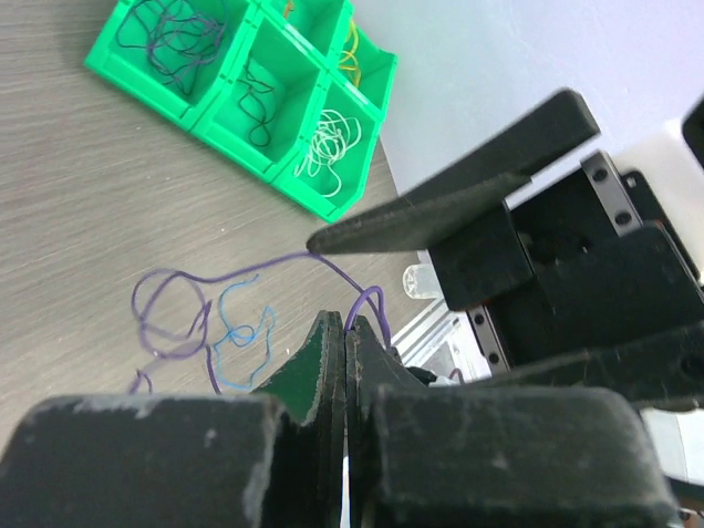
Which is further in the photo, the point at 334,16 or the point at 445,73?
the point at 445,73

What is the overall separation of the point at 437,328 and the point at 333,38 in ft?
1.845

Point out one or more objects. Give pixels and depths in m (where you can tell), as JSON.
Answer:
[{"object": "blue cable", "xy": [236, 342]}, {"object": "green compartment tray", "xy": [236, 75], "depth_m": 0.507}, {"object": "purple cable", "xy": [176, 309]}]

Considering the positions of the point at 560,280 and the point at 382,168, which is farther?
the point at 382,168

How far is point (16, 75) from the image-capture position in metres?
0.423

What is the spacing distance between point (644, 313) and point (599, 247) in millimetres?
29

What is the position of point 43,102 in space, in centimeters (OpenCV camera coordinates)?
(-31.2, -16.4, 43.7)

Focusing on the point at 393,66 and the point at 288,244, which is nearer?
the point at 288,244

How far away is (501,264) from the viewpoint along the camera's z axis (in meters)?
0.200

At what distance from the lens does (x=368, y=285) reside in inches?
29.63

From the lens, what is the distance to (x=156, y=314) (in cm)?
49.8

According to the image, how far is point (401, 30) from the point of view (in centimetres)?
74.6

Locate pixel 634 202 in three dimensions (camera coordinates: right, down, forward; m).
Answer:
(0.114, -0.025, 0.173)

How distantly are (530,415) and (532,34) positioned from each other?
0.727 m

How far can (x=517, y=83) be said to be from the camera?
2.167 feet

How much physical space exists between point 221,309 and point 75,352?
0.550ft

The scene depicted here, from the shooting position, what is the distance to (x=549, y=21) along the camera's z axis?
60.6cm

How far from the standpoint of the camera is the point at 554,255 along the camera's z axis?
19.7cm
